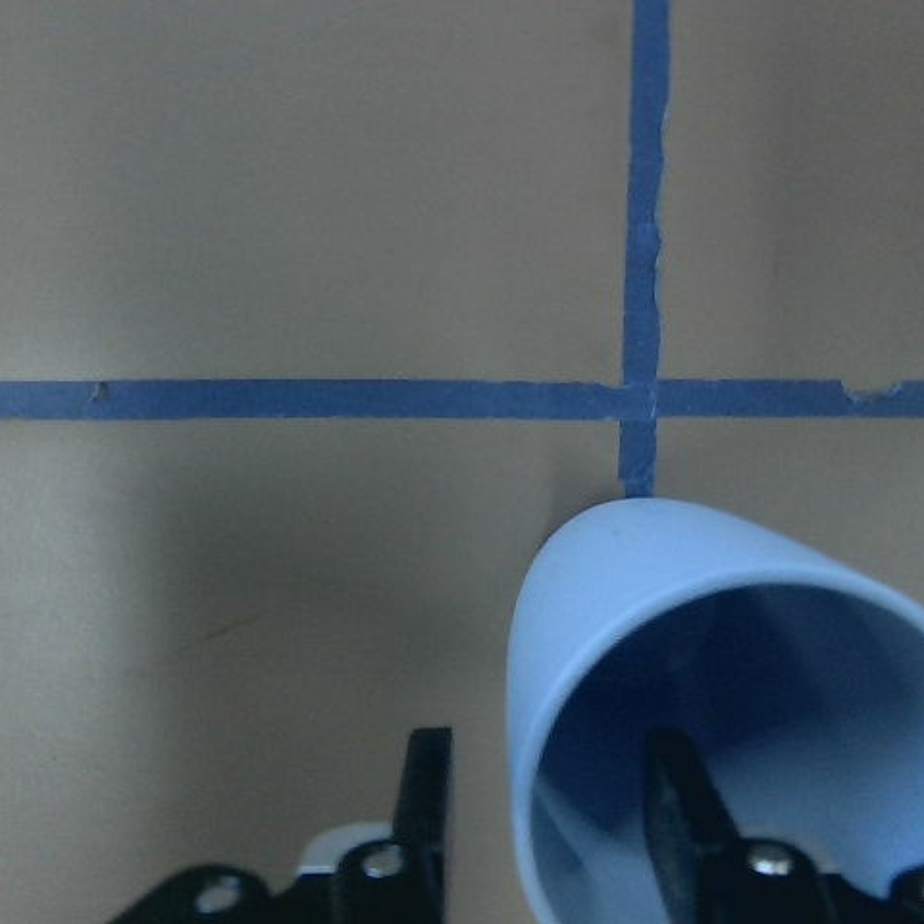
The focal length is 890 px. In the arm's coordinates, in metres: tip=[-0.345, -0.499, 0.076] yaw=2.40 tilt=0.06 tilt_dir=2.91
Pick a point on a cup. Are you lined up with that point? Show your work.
Cup: at (846, 722)
Where the gripper would land: (546, 785)
Offset right in the image ≈ 0.063 m
Offset up in the image ≈ 0.004 m
Image right, in the arm's axes = (cos(yaw), sin(yaw)) = (cos(2.40), sin(2.40)) = (-0.737, 0.675)
Image up, in the arm's axes = (-sin(yaw), cos(yaw)) = (-0.675, -0.737)
Move = offset right × image right + offset up × image up = 0.063 × (-0.737, 0.675) + 0.004 × (-0.675, -0.737) = (-0.049, 0.040) m
New position = tip + move = (-0.345, -0.499) + (-0.049, 0.040) = (-0.394, -0.459) m
Length of the move = √((-0.049)² + 0.040²) = 0.063 m
Lined up (within 0.02 m)? 0.063 ≥ 0.02, so no
